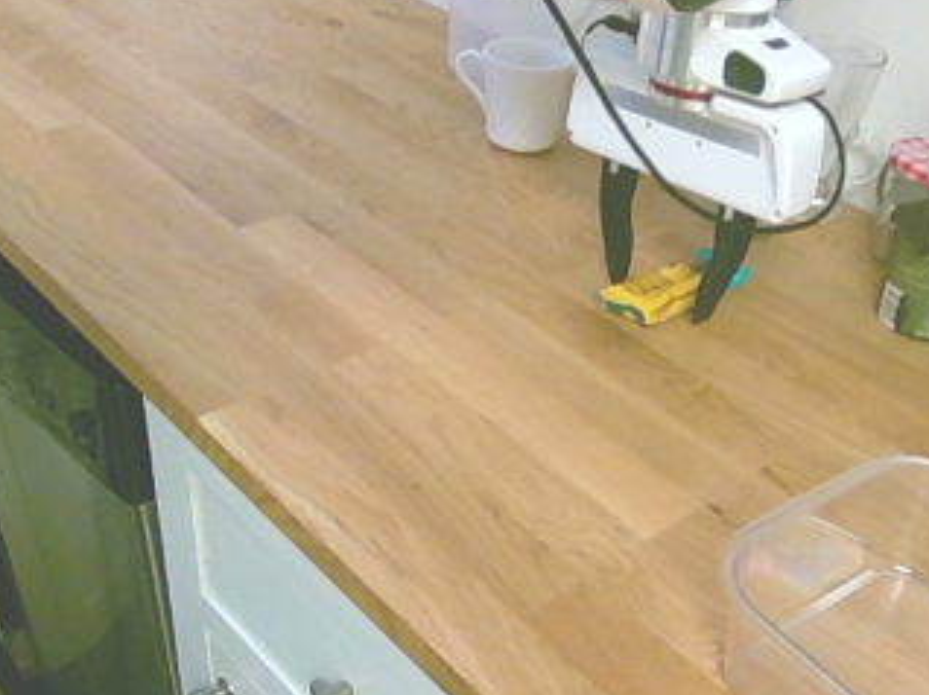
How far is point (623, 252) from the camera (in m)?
0.87
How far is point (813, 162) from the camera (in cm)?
74.0
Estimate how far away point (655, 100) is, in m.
0.79
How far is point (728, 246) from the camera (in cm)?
78.9
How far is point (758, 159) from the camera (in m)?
0.74
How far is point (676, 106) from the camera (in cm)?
77.8
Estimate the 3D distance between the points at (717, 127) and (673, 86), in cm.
4.0
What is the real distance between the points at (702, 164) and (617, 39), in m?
0.12
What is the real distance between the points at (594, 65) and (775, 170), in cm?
16.8
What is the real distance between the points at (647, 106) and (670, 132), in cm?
2.8
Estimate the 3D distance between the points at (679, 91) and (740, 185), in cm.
7.4
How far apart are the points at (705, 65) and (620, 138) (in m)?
0.11
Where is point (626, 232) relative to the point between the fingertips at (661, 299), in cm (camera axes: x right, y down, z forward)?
-2.6, -5.1, 0.1
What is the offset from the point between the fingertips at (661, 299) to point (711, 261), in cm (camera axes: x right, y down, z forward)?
2.8, -2.0, -6.0
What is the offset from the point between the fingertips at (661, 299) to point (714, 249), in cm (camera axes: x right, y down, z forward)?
2.9, -2.8, -6.5
